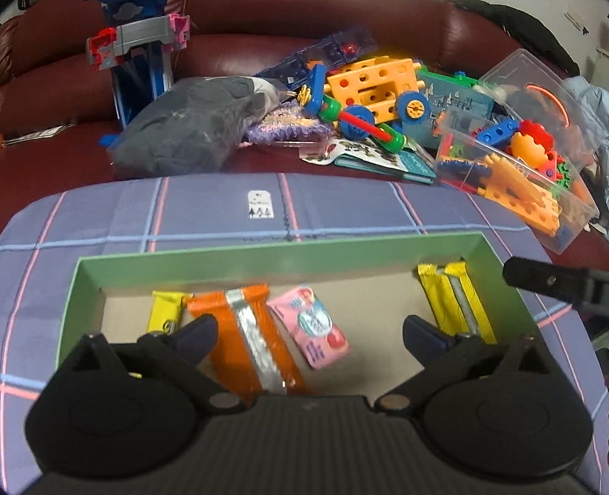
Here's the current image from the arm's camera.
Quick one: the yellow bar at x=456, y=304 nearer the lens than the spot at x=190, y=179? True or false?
true
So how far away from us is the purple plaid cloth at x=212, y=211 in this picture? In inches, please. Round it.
12 in
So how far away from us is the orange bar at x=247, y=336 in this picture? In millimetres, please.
200 mm
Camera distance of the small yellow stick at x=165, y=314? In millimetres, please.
200 mm
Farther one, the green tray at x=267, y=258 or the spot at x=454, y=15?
the spot at x=454, y=15
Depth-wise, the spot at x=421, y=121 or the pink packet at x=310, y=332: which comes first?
the pink packet at x=310, y=332
